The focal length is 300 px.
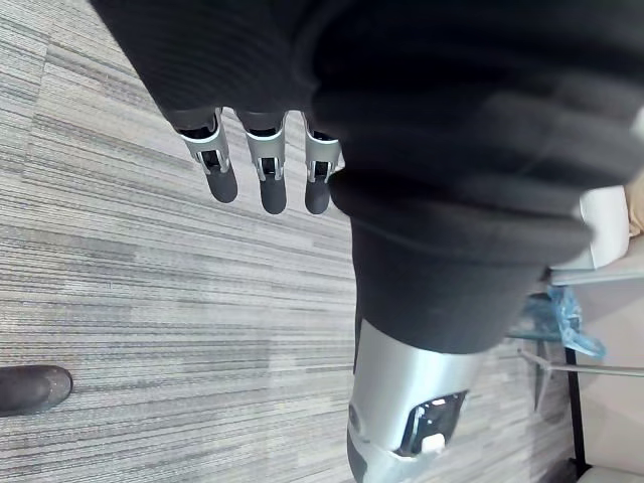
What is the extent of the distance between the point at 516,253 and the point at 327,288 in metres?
0.730

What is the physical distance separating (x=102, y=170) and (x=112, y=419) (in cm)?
40.4

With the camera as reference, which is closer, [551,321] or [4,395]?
[4,395]

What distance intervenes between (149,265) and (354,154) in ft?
1.895

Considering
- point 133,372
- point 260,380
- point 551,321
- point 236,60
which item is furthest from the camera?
point 551,321

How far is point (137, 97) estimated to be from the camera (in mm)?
557

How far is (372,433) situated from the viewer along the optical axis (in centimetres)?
8.9

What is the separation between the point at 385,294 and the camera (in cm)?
7.3

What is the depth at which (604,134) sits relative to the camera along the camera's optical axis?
47 millimetres

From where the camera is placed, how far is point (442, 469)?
38.35 inches

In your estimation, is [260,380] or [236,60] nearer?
[236,60]

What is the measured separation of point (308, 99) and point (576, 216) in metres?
0.060

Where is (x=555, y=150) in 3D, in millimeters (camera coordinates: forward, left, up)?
(48, -35, 16)

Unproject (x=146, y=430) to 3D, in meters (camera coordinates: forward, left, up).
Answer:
(0.508, 0.305, -0.298)

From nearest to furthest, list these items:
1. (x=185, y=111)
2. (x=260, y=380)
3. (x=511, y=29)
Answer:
(x=511, y=29), (x=185, y=111), (x=260, y=380)

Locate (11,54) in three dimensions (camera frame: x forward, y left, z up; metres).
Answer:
(0.454, 0.489, 0.301)

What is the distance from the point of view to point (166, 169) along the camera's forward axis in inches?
22.62

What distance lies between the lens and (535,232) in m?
0.057

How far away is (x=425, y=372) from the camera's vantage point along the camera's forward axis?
0.076 metres

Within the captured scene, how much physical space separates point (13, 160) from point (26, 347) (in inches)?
10.80

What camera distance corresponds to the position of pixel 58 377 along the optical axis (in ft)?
1.471

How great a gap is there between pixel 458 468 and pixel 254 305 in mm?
940

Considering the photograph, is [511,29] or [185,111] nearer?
[511,29]
